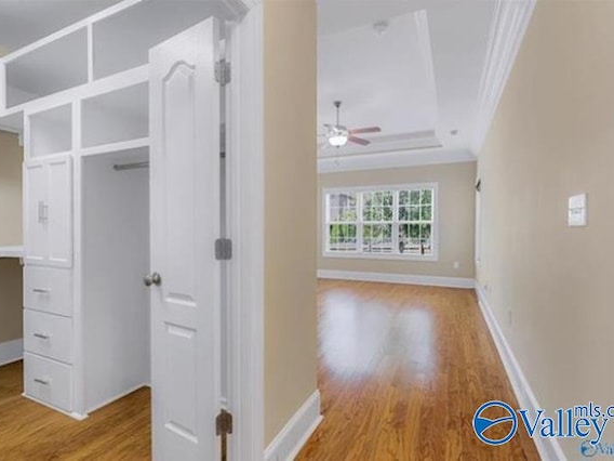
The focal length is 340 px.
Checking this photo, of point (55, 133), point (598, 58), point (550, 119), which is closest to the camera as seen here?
point (598, 58)

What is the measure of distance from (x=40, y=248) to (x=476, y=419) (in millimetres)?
3039

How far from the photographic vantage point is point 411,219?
728 cm

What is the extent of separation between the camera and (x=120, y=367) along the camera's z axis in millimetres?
2387

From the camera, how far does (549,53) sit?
1769mm

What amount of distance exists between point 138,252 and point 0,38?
2105 mm

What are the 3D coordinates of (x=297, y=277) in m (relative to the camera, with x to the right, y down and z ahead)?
(-0.05, 0.26, 1.85)

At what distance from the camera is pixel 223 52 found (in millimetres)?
1444

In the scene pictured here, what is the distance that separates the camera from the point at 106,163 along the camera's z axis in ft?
7.61

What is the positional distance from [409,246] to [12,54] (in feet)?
21.9

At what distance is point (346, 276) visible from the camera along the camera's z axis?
7.74m

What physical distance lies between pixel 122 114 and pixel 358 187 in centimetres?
582

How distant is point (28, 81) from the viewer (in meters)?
2.90

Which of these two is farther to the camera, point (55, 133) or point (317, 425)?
point (55, 133)

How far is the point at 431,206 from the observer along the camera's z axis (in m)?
7.09

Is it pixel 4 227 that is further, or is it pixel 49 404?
pixel 4 227

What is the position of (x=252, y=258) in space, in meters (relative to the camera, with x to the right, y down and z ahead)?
(-0.23, 0.12, 1.44)

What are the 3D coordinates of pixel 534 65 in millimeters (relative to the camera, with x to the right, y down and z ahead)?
(1337, -970, 2061)

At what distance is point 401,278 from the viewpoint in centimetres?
724

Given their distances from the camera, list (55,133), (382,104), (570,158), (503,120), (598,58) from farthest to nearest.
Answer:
(382,104)
(503,120)
(55,133)
(570,158)
(598,58)

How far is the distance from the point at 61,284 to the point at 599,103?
2.90 meters

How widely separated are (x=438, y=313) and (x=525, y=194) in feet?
9.20
